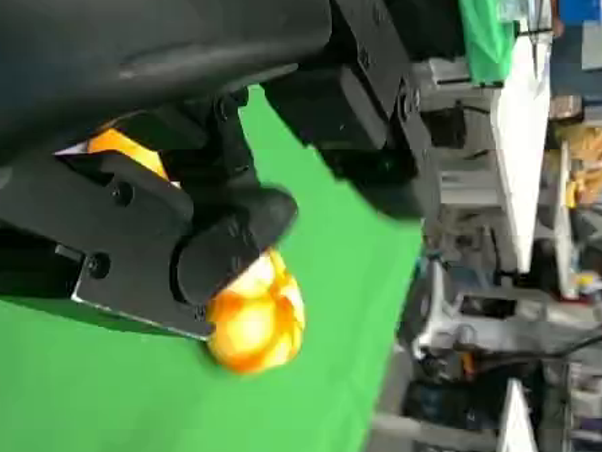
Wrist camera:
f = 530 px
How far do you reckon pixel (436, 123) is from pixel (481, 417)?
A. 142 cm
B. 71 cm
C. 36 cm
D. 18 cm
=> A
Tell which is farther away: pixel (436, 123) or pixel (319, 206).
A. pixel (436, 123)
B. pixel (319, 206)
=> A
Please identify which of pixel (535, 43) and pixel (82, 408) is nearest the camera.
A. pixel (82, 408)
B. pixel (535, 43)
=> A
